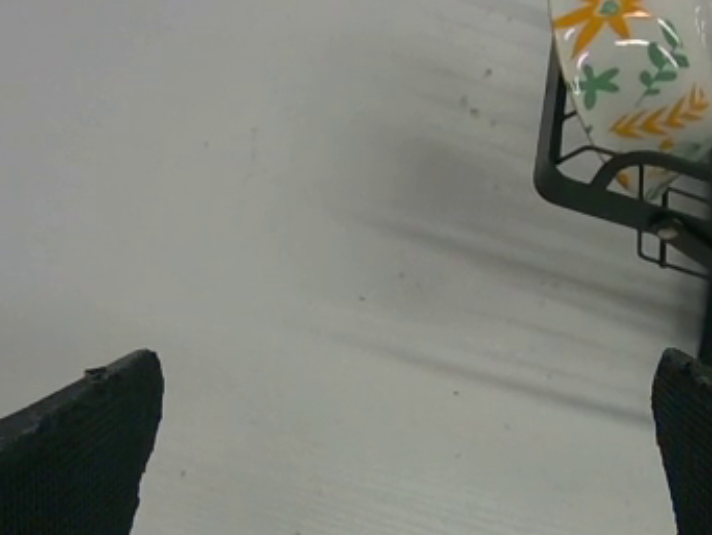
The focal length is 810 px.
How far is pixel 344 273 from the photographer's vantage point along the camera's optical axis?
46.0 cm

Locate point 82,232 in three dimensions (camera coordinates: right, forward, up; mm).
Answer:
(-144, 447, 19)

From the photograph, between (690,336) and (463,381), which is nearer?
(463,381)

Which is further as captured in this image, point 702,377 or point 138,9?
point 138,9

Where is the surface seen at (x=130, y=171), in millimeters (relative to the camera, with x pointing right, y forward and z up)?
(-124, 467, 53)

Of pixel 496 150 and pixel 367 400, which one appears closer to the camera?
pixel 367 400

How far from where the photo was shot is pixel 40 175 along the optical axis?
0.457m

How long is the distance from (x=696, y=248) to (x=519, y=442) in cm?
15.8

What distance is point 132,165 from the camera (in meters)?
0.469

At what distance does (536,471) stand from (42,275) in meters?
0.277

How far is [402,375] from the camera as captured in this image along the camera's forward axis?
1.442 feet

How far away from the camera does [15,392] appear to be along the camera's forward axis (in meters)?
0.405

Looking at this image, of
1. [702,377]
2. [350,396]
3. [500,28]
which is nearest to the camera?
[702,377]

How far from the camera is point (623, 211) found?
1.045 feet

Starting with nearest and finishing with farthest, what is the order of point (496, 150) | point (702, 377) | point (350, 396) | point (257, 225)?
point (702, 377) < point (350, 396) < point (257, 225) < point (496, 150)

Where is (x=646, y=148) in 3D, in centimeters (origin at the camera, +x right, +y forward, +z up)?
(11.8, 32.0, 4.8)

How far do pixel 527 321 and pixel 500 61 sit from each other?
0.192 meters

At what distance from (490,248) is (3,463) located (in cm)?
40.4

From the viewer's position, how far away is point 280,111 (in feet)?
1.646

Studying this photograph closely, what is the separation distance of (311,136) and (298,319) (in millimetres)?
120

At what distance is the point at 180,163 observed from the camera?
475mm

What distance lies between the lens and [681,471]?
0.419 feet

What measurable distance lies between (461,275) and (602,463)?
13.2 centimetres
